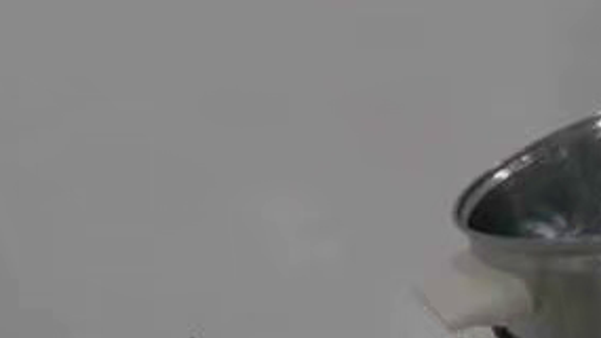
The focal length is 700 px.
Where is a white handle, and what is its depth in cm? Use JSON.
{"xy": [473, 294], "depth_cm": 36.6}
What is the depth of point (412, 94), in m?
0.698
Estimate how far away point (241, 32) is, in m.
0.674
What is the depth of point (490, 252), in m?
0.366
